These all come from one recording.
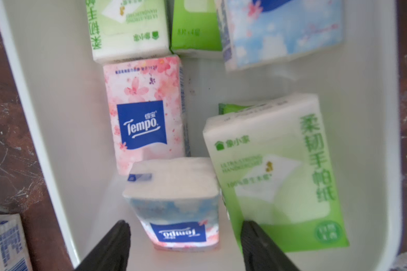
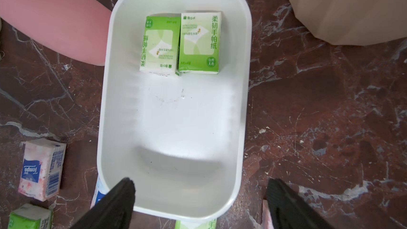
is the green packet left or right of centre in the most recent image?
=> left
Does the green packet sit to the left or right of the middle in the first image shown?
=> right
